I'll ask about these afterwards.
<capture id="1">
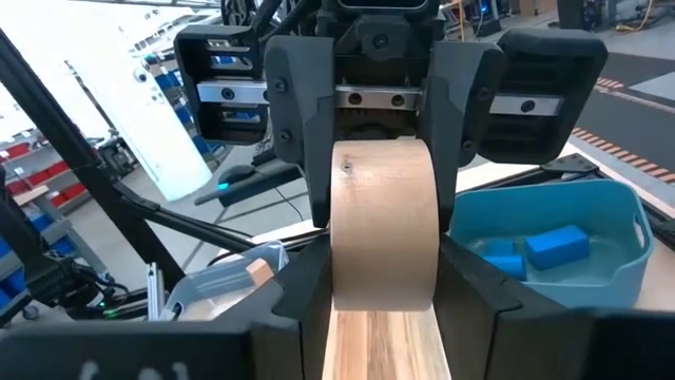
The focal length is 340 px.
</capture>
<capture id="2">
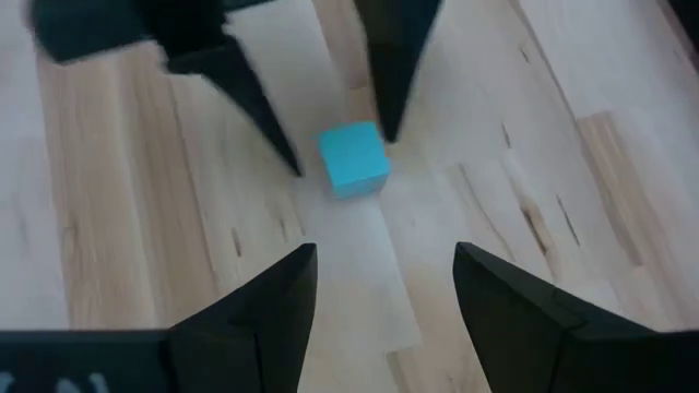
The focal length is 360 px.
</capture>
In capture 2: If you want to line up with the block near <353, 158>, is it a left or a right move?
Left, no doubt.

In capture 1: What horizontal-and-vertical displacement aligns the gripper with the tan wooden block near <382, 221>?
0.1 cm to the right and 1.4 cm up, then it's aligned.

